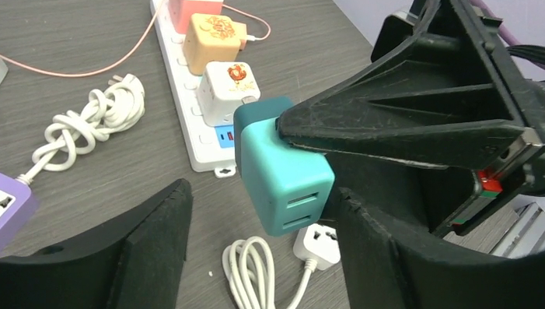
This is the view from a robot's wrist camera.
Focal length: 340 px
In camera coordinates, the teal two-prong charger located at (282, 171) has a depth of 118 mm.
From the lens, the white power strip located at (187, 99) is about 428 mm away.
Weighing the spot at pixel (382, 223) against the spot at pixel (371, 148) for camera distance, the nearer is the spot at pixel (382, 223).
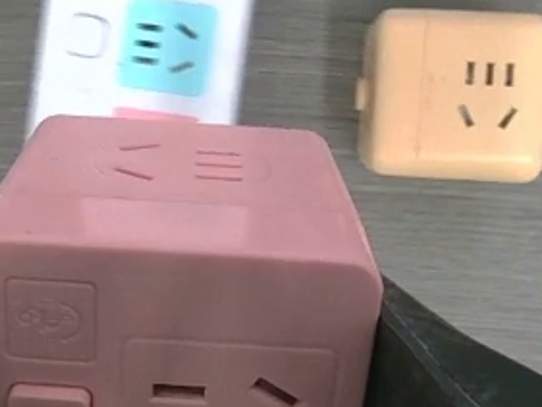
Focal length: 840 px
In camera coordinates, the pink cube located at (135, 282) has a depth of 110 mm.
From the lens, the spot at pixel (97, 60) is about 313 mm away.
Weighing the spot at pixel (122, 58) against the spot at pixel (220, 168) for camera distance, the nearer is the spot at pixel (220, 168).
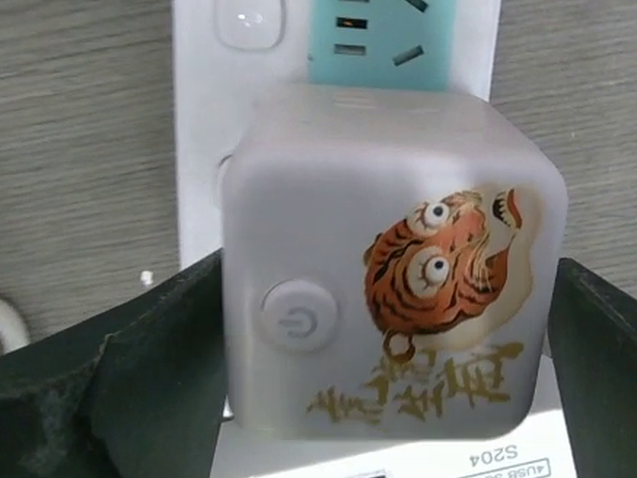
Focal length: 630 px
In camera coordinates, the tiger plug located at (368, 181) has a depth of 96 mm.
From the lens, the spot at pixel (319, 91) is about 140 mm away.
Weighing the spot at pixel (572, 293) against the spot at pixel (145, 402) for camera distance, the nearer is the spot at pixel (145, 402).
